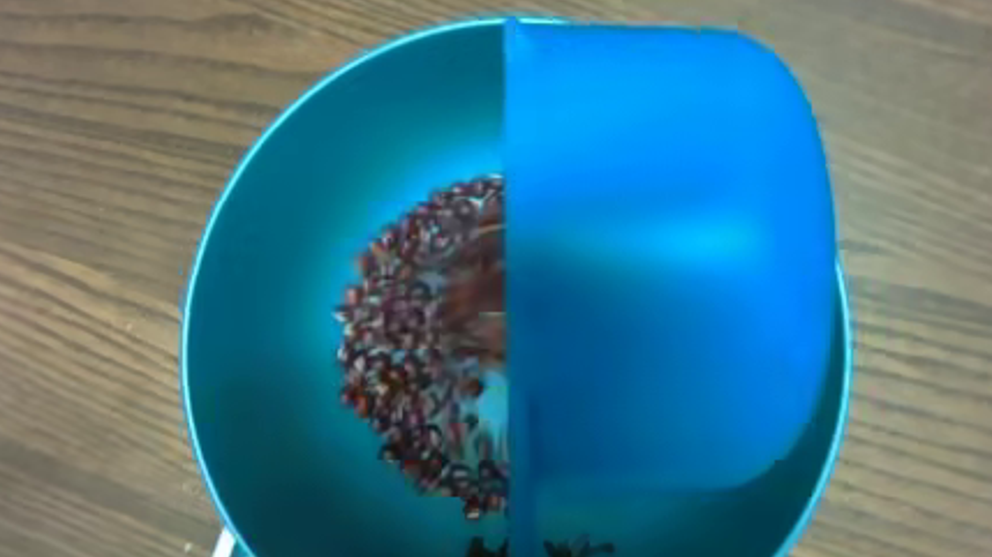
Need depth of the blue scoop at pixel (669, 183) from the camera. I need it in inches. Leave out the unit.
3.6
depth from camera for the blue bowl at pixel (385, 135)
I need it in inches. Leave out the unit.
8.6
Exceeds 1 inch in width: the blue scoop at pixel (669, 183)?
Yes
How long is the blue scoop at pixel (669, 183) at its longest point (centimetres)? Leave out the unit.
6.1
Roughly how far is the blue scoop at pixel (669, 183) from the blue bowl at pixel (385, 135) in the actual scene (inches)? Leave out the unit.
5.8
